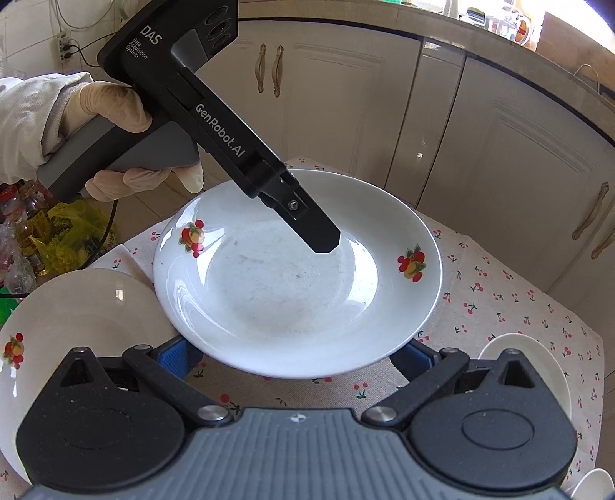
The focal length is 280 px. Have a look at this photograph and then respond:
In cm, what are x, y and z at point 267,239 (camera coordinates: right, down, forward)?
(-1.9, -1.5, 17.9)

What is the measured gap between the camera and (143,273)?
0.246 m

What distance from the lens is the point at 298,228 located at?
0.143 metres

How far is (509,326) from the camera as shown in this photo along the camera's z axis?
0.768 feet

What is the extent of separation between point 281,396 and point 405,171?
21.33 inches

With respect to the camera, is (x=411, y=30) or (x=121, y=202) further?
(x=121, y=202)

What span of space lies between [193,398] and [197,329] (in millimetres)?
56

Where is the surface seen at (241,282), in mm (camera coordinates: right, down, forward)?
(-31, 10, 159)

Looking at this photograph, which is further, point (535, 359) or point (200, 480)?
point (535, 359)

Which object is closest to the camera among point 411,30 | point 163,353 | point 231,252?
point 163,353

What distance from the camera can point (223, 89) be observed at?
754mm

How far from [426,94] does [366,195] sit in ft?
1.383

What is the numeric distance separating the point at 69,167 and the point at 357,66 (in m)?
0.565

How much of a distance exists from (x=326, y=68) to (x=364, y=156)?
0.741 feet

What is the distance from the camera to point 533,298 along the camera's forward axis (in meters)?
0.259

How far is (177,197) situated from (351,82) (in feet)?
3.347

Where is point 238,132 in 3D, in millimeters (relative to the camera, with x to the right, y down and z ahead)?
(-24, -54, 107)

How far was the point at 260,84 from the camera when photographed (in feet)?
2.172

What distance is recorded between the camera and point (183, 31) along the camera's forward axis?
10.7 cm

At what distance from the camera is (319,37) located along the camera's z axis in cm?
48.9

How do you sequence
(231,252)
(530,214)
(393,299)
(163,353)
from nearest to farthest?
(163,353)
(393,299)
(231,252)
(530,214)

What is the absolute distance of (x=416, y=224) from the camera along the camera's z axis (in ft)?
0.539

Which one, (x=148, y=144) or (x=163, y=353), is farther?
(x=148, y=144)
